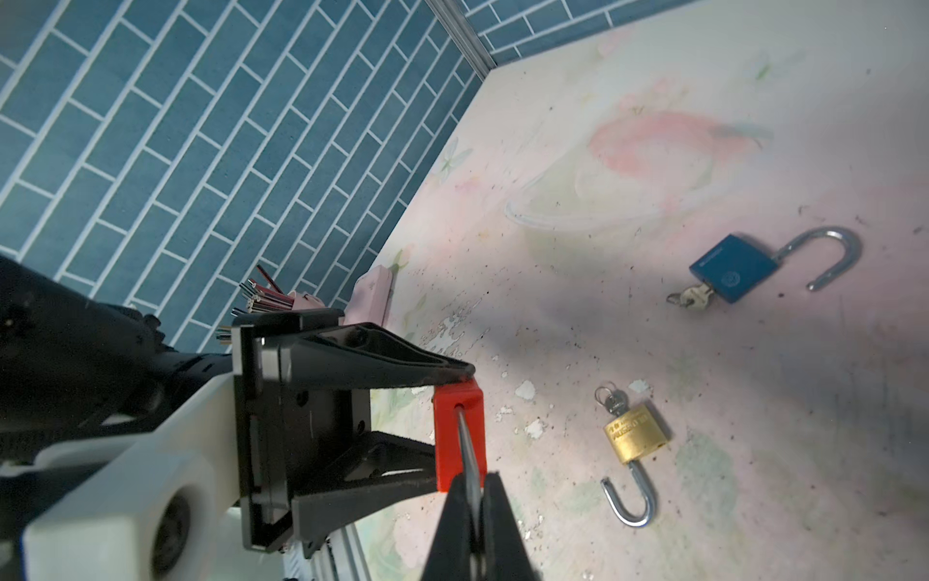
1. After turning this image a quarter turn counterclockwise, is the blue padlock at (733, 267) above or below the red padlock at (456, 394)? Answer in JSON.
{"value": "above"}
2. From the camera's own point of view, is the blue padlock at (733, 267) toward its left or right? Answer in JSON.
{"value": "right"}
3. Rotate this image 180 degrees: would the blue padlock at (733, 267) then appear higher than the red padlock at (456, 394)? Answer in JSON.
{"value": "no"}
4. Of the statements the blue padlock at (733, 267) is nearer or the red padlock at (456, 394) is nearer, regarding closeness to the lens, which one is an error? Answer in JSON.
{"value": "the blue padlock is nearer"}
